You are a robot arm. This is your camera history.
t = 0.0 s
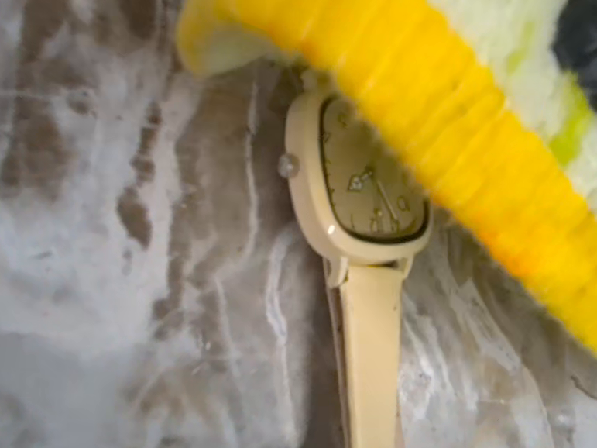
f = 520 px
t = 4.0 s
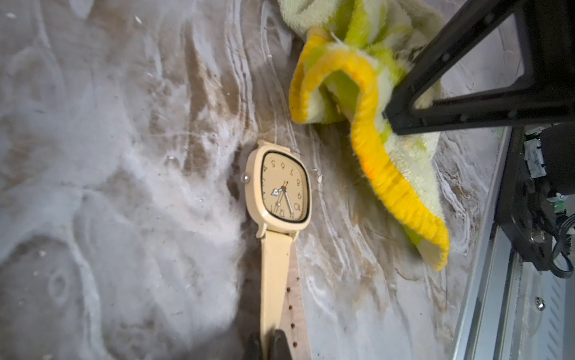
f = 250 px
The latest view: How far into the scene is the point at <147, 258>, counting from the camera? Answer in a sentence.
The point at <147, 258> sits about 3 inches away.
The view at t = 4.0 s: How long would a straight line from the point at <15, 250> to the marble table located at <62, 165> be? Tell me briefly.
Straight line: 1 inch.
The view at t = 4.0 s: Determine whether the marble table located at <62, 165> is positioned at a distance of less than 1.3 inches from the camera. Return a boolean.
false
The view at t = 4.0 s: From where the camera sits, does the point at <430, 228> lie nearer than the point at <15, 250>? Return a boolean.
false
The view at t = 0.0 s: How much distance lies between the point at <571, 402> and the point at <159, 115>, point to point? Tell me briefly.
Just about 4 inches.
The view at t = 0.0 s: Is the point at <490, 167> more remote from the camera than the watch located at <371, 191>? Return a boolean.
false
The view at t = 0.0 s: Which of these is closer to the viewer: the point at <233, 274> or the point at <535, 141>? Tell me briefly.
the point at <535, 141>
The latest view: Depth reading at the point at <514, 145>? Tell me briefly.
11 inches, roughly.
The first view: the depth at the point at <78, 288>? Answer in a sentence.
Its depth is about 4 inches.
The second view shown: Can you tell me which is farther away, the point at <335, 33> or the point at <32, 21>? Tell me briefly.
Farther: the point at <335, 33>
